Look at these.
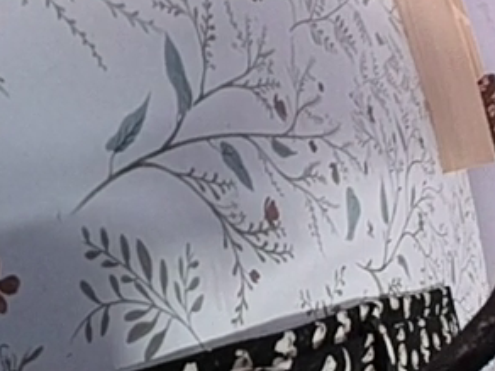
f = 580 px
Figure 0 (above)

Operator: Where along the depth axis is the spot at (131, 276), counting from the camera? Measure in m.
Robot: 0.15 metres
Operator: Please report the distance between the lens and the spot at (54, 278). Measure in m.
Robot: 0.13 metres
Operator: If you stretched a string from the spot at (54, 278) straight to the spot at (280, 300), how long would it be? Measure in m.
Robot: 0.11 metres
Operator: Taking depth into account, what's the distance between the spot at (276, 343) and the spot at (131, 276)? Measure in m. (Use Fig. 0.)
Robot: 0.07 metres
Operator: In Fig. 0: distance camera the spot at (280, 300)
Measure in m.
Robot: 0.22 metres
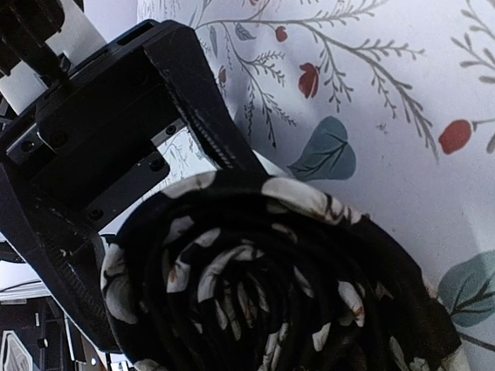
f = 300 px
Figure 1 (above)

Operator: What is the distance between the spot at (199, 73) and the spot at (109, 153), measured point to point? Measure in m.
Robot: 0.06 metres
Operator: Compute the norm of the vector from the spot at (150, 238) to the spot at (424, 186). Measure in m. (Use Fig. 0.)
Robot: 0.35 metres
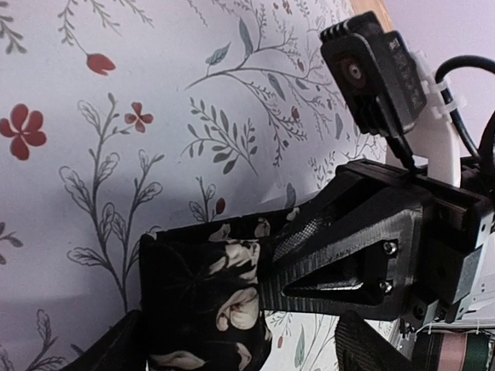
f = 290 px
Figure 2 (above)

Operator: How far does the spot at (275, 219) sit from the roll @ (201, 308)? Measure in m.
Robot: 0.09 metres
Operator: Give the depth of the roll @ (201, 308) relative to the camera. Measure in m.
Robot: 0.08 metres
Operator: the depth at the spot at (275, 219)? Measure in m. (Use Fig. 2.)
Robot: 0.16 metres
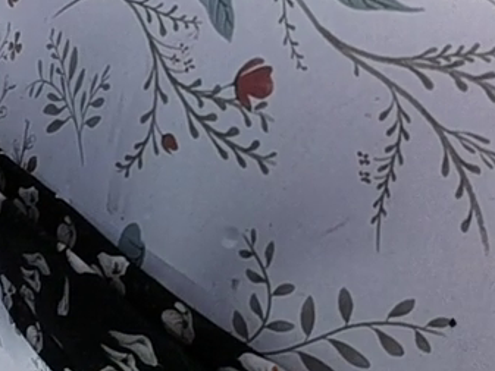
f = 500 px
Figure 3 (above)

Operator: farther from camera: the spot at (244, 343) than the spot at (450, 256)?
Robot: yes
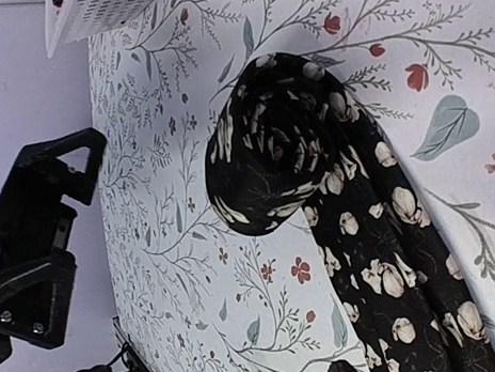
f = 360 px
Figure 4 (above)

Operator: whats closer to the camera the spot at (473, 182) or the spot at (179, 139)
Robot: the spot at (473, 182)
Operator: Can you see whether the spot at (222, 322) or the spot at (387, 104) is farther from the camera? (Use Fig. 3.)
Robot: the spot at (222, 322)
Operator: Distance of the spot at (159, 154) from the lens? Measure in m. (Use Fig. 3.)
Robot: 0.14 metres
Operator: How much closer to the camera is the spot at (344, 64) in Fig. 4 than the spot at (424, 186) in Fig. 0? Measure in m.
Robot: 0.29 metres
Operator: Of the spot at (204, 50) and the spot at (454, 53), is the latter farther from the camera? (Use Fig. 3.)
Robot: no
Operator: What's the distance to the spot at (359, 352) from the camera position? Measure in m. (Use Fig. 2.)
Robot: 0.07 metres
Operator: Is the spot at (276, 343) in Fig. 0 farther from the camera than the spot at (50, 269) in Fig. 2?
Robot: yes
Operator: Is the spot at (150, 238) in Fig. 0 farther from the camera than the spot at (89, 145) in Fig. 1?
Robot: yes
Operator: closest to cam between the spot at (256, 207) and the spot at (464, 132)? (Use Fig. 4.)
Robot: the spot at (464, 132)
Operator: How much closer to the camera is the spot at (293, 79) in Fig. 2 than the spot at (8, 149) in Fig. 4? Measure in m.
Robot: 0.41 metres
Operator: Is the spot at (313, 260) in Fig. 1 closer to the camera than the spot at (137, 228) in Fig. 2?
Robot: yes
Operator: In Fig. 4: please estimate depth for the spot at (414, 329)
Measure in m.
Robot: 0.14 metres
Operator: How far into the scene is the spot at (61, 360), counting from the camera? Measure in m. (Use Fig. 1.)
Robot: 3.71 metres
